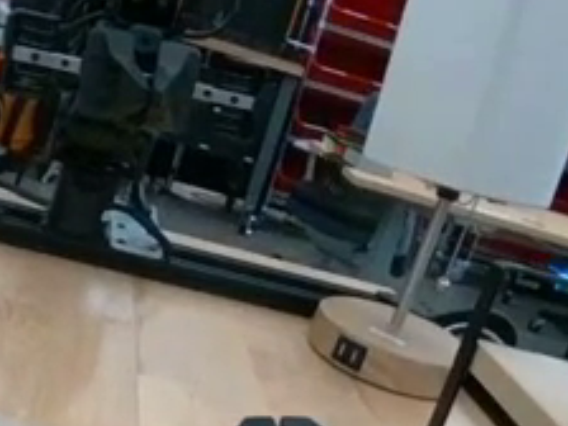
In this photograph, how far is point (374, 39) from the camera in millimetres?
4487

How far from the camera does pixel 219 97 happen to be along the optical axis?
2.043ft

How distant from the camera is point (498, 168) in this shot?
63.6 cm

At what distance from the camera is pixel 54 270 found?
69.8 centimetres

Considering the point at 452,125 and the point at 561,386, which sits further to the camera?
the point at 452,125

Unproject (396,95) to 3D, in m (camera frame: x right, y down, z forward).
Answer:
(0.086, -0.091, 0.673)

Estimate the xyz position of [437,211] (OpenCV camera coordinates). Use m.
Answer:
(0.124, 0.001, 0.697)

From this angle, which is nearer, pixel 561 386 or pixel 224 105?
pixel 561 386

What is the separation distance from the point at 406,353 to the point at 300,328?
119 mm

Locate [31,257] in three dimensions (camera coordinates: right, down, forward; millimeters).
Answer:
(-224, 39, 708)

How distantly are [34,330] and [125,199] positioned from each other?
22.9cm

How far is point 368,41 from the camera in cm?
448.1

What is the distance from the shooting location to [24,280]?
0.648m

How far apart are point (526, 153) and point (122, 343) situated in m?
0.330

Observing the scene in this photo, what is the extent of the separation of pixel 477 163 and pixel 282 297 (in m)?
0.239

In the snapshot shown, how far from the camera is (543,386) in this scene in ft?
1.026

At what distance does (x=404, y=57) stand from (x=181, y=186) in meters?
4.047

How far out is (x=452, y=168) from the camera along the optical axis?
63.3cm

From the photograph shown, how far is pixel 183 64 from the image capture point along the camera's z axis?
22.63 inches

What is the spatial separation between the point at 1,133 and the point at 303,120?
1538 mm
